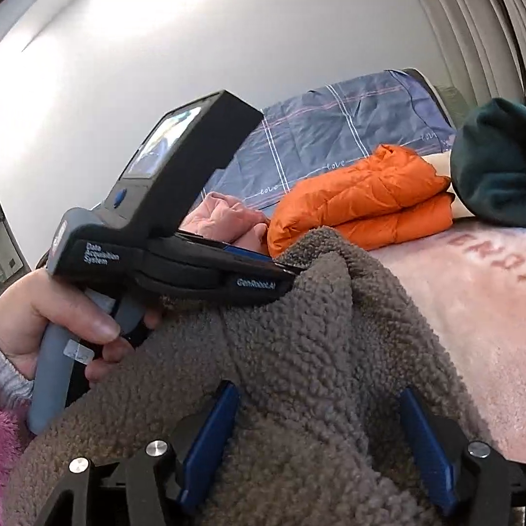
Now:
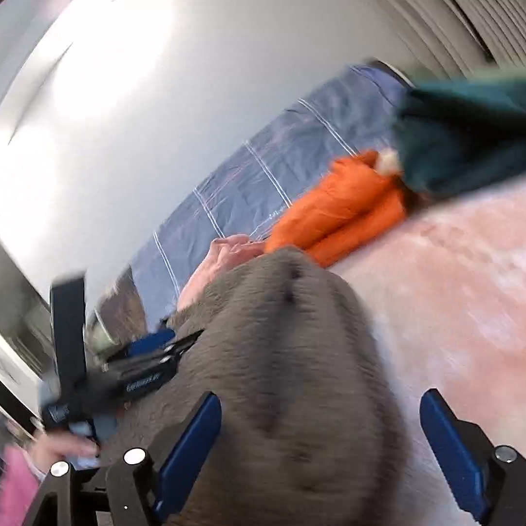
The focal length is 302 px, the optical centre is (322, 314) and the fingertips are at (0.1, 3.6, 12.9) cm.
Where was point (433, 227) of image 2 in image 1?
[488, 247]
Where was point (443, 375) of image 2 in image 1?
[523, 413]
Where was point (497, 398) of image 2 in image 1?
out of view
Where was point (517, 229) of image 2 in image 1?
out of view
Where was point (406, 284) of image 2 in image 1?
[465, 301]
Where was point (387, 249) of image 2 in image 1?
[429, 256]
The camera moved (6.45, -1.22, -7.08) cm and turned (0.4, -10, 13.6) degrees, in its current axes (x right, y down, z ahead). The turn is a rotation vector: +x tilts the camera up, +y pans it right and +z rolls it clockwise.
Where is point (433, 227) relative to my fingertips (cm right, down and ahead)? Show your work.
Match in image 1: (488, 247)
Lens distortion: too large to triangulate
Depth ≈ 29.8 cm
Right of the camera ≈ 11.9 cm
Down from the camera ≈ -9.3 cm
Offset = (right, down, depth) − fingertips = (11.9, -9.3, 29.8) − (0.1, 3.6, 12.9) = (11.8, -12.9, 16.9) cm
Is that point where the fingertips would close? no
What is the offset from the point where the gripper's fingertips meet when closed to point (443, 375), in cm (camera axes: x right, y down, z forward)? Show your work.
Match in image 1: (523, 413)
Lens distortion: too large to triangulate
Depth ≈ 17.6 cm
Right of the camera ≈ 7.6 cm
Down from the camera ≈ 3.9 cm
Offset = (right, down, depth) − fingertips = (7.6, 3.9, 17.6) − (0.1, 3.6, 12.9) = (7.5, 0.3, 4.7) cm
Is that point where the fingertips would close? no
